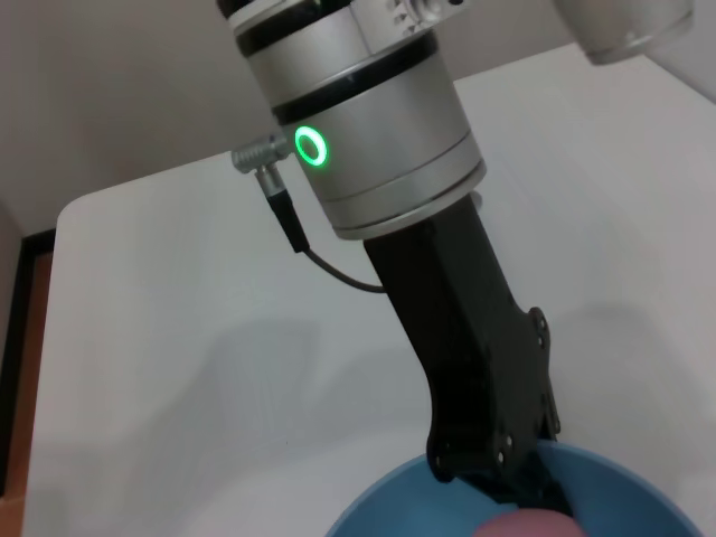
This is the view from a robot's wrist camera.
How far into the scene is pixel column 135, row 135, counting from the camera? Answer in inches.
61.4 in
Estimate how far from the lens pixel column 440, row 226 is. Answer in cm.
24.6 cm
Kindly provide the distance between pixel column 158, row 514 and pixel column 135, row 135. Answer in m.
1.310 m
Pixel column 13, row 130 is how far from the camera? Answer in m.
1.511 m
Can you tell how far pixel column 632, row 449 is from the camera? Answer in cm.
37.1 cm
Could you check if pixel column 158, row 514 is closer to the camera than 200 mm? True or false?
False
